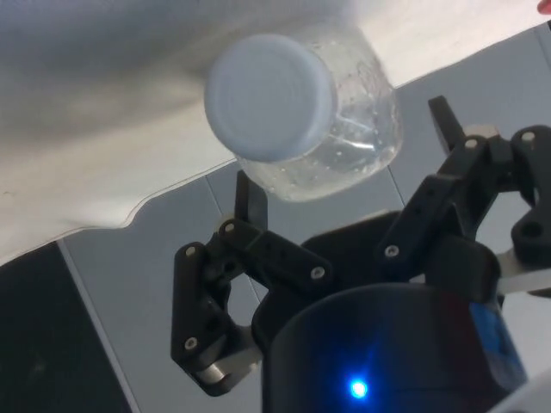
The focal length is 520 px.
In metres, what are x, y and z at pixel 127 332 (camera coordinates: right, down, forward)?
(-0.354, 0.277, 1.248)

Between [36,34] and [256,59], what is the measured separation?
0.163 feet

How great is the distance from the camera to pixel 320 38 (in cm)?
17.2

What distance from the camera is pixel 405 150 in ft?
3.641

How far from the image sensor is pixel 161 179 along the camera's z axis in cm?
48.7

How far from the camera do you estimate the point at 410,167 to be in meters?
1.113

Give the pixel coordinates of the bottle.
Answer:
(354, 128)

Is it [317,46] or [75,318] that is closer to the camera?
[317,46]

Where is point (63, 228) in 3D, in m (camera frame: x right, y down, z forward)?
(-0.226, 0.013, 0.557)

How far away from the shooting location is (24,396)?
3.320ft

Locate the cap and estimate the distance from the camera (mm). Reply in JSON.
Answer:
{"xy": [268, 95], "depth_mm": 129}

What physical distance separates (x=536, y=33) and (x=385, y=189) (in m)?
0.430

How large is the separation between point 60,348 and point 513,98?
3.548 feet

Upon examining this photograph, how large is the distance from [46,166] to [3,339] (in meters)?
0.904

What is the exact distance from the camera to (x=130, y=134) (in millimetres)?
255

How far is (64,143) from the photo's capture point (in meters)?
0.221

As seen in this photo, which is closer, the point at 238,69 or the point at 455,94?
the point at 238,69

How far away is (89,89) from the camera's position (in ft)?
0.550

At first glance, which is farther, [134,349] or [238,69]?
[134,349]
